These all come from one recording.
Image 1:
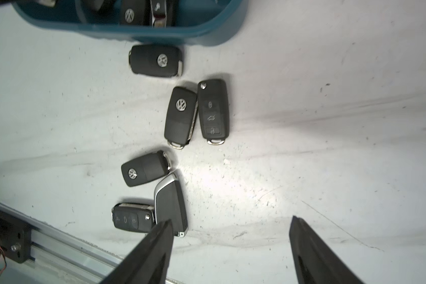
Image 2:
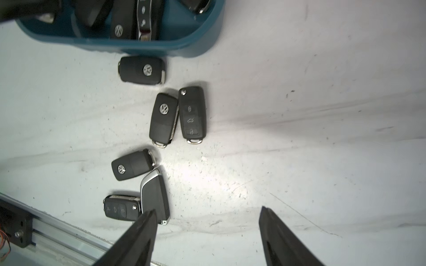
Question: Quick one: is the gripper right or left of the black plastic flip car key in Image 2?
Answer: right

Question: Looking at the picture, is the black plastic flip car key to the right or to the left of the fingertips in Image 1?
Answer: left

